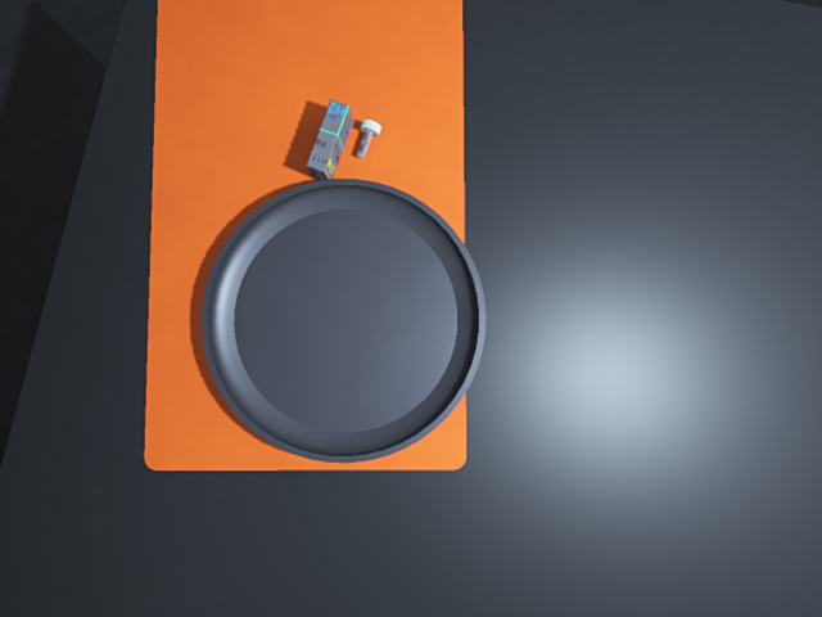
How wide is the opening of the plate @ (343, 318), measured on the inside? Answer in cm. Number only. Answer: 19.0
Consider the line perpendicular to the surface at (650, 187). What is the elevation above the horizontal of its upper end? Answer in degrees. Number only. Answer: 90
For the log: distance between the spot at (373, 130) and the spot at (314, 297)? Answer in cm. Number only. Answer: 12.8
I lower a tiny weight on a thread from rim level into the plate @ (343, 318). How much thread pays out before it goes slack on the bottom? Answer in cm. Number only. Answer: 1.3
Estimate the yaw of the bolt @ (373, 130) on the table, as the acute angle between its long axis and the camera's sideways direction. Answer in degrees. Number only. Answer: 71
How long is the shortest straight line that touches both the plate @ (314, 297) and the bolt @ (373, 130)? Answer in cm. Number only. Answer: 2.0
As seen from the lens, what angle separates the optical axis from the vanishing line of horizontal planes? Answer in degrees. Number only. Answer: 86
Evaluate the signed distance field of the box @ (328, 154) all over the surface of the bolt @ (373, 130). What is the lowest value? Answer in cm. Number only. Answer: 0.8
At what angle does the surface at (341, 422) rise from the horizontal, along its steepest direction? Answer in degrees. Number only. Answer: 0
